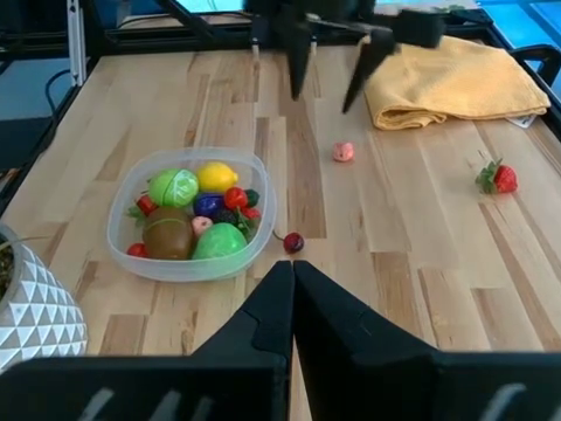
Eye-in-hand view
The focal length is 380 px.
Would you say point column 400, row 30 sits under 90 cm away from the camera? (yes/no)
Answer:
Yes
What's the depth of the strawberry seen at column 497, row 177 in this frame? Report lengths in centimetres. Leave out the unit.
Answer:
44.5
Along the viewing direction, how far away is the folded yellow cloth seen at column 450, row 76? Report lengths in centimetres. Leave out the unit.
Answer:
55.3
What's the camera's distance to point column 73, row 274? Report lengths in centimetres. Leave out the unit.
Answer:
39.1
